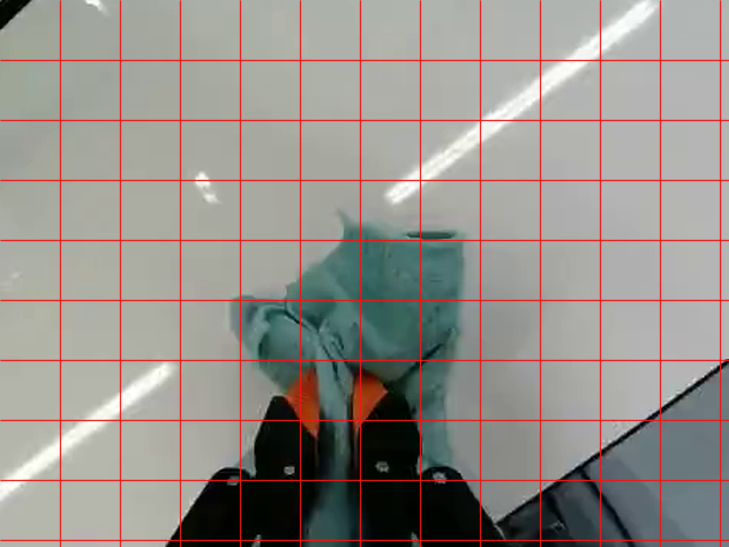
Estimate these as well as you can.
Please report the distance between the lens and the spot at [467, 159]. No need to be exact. Around 10 inches
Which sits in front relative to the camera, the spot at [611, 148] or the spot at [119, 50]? The spot at [611, 148]
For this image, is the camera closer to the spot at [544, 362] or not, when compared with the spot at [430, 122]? Yes
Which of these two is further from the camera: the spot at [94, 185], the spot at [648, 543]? The spot at [648, 543]
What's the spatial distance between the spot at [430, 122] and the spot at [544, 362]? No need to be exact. Around 6 inches
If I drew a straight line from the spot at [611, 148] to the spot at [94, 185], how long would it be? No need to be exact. Around 14 inches
